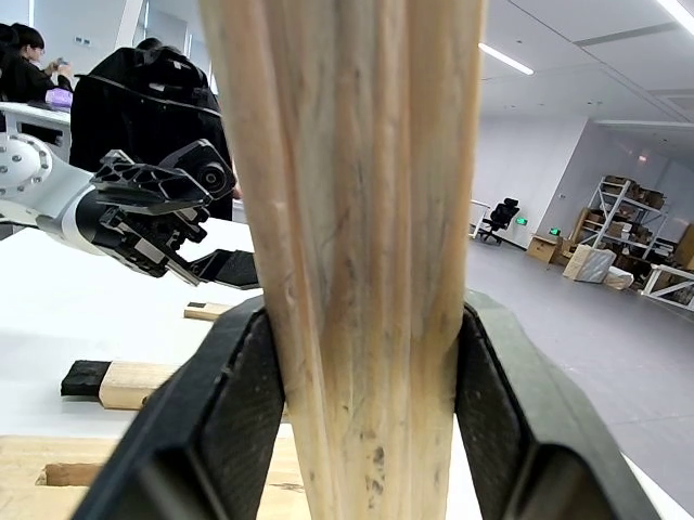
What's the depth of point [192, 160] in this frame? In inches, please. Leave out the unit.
9.6

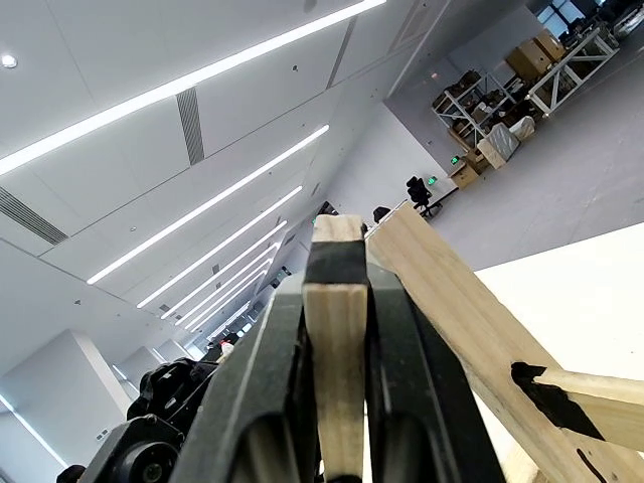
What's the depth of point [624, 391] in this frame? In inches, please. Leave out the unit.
4.1

